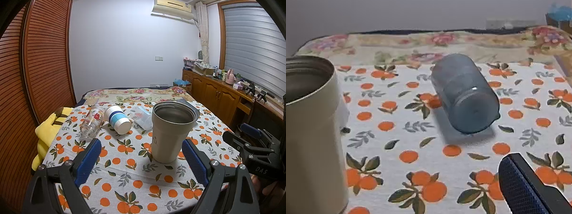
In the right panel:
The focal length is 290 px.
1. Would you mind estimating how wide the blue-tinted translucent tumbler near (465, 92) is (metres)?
I'd estimate 0.060 metres.
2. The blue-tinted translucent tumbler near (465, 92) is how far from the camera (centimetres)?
31.7 centimetres, roughly.
